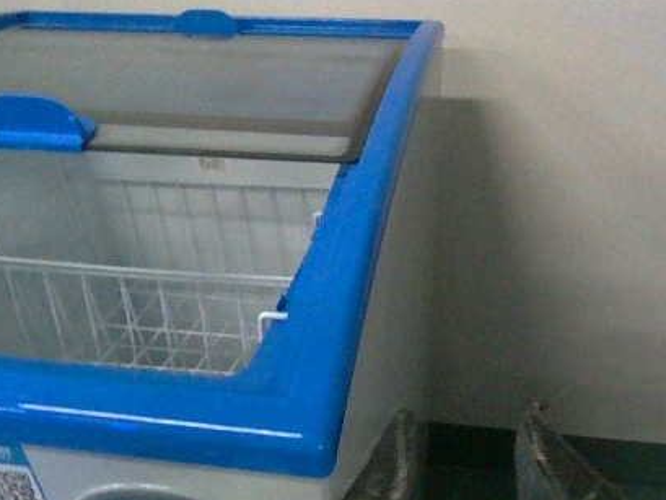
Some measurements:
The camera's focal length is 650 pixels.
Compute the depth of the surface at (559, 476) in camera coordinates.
0.077 m
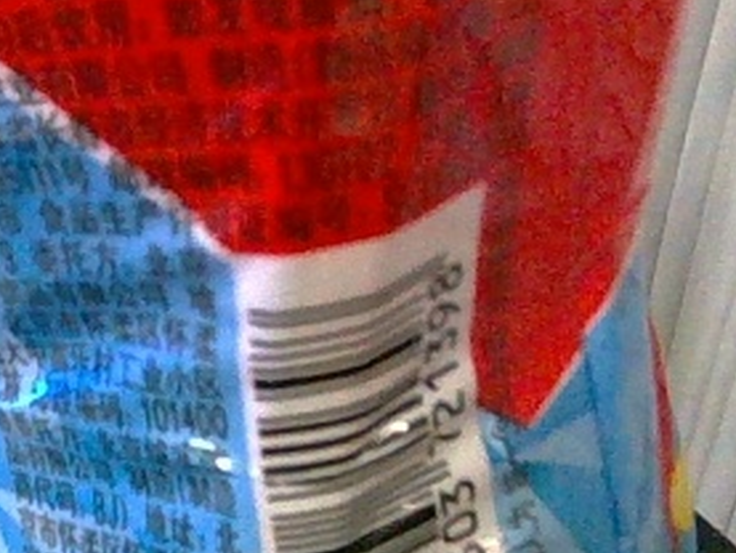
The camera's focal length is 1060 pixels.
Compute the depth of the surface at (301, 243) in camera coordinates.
0.058 m
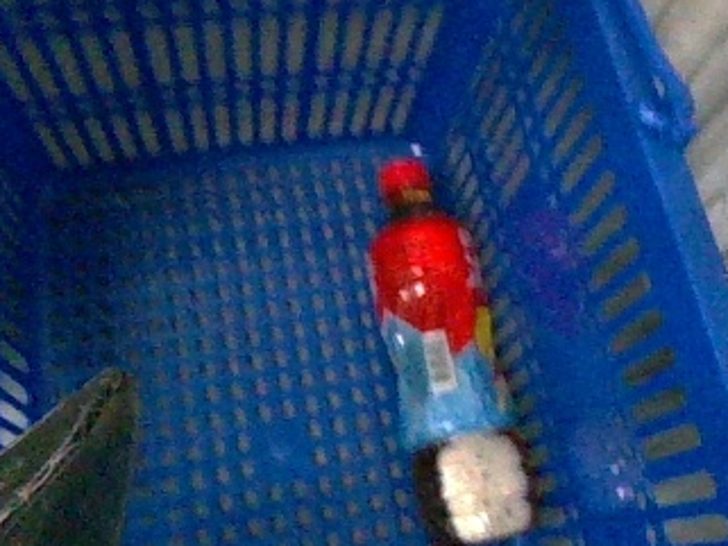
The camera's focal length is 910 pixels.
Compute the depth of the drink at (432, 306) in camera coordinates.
0.529 m
